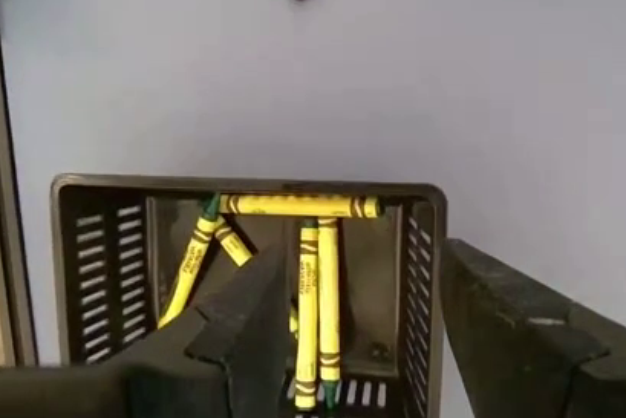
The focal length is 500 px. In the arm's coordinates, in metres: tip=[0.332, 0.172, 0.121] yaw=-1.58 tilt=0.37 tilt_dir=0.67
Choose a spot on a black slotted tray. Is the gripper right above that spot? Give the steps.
Black slotted tray: at (80, 273)
Spot straight below the gripper: (400, 209)
Offset right in the picture ≈ -0.131 m
Offset up in the picture ≈ -0.026 m
Picture right, in the arm's axes = (cos(yaw), sin(yaw)) = (cos(-1.58), sin(-1.58)) = (-0.009, -1.000)
Picture up, in the arm's axes = (-sin(yaw), cos(yaw)) = (1.000, -0.009)
Move = offset right × picture right + offset up × picture up = -0.131 × (-0.009, -1.000) + (-0.026) × (1.000, -0.009) = (-0.025, 0.131) m
Target = tip + move = (0.332, 0.172) + (-0.025, 0.131) = (0.307, 0.303) m
Length of the move = √((-0.025)² + 0.131²) = 0.133 m
Lined up (within 0.02 m)? 0.133 ≥ 0.02, so no
